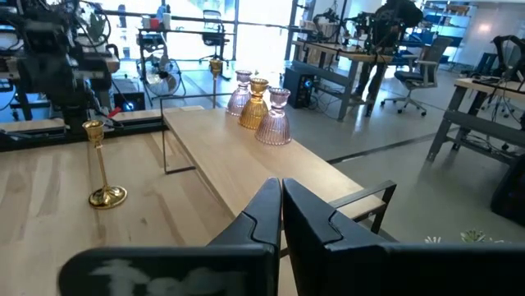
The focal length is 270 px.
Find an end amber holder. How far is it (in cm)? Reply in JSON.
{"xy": [254, 112], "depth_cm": 53.1}
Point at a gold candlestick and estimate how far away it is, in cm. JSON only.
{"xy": [108, 196], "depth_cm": 50.7}
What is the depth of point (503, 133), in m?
2.130
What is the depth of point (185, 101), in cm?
356.6
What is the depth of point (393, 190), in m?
0.343
